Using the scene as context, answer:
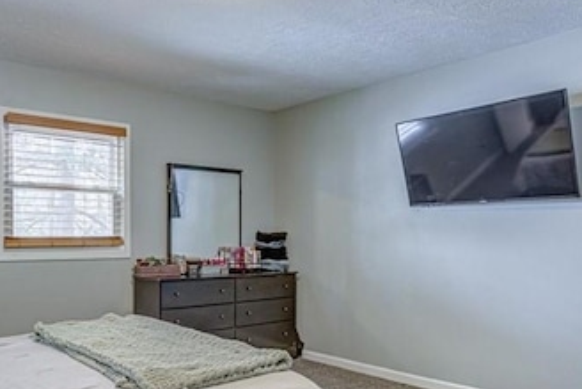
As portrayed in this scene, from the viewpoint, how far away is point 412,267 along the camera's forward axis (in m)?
4.46

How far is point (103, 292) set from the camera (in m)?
4.02

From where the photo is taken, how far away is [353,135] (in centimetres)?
491

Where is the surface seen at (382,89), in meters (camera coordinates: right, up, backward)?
(0.70, 0.83, -4.75)

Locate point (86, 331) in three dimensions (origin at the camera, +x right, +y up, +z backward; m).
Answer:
(-1.02, -0.68, -2.46)

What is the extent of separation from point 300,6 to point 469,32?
120 cm

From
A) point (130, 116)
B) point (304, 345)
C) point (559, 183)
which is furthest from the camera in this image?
point (304, 345)

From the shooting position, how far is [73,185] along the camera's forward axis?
3910 mm

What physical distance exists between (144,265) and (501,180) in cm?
261

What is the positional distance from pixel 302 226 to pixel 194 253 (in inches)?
44.5

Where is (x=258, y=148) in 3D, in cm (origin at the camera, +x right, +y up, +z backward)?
(-36, 44, -541)

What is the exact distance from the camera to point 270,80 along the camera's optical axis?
4501mm

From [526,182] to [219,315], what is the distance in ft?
7.72

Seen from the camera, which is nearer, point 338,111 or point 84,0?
point 84,0

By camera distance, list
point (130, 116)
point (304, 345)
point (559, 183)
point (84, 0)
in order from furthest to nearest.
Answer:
point (304, 345) → point (130, 116) → point (559, 183) → point (84, 0)

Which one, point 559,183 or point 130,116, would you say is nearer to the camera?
point 559,183

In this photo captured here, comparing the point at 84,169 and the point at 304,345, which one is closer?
the point at 84,169

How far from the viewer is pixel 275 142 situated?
18.2ft

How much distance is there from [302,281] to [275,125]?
1.59m

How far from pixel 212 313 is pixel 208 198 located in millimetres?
1126

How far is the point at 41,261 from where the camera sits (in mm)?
3682

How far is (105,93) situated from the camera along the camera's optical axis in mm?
4159

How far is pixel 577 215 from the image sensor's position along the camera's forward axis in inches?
147
